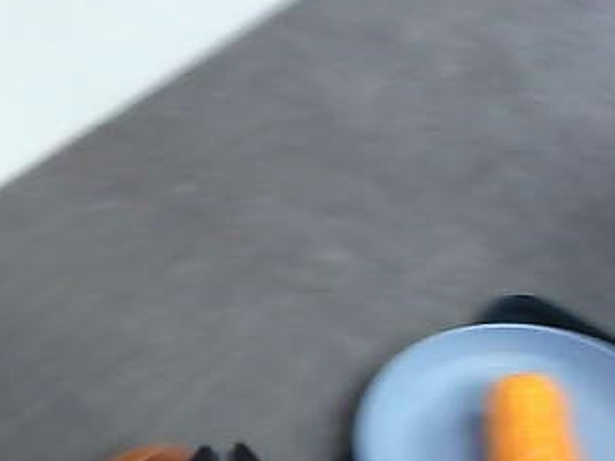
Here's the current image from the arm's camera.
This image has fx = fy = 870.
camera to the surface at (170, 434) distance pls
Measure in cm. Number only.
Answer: 56.9
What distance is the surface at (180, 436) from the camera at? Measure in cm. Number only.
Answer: 56.7
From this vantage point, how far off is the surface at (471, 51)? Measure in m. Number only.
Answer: 0.926
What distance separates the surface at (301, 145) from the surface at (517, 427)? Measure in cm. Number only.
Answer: 36.4
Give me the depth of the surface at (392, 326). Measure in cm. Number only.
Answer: 64.3
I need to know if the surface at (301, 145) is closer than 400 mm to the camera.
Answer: no
